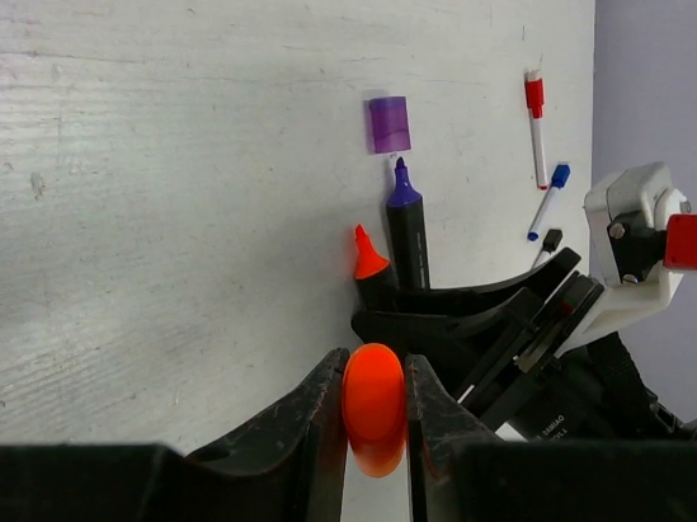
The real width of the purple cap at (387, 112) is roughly 2.1 cm.
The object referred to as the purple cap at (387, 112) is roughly 3.0 cm long.
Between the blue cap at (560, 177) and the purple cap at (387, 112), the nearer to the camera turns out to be the purple cap.
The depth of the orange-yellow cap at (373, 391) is 11.4 cm.
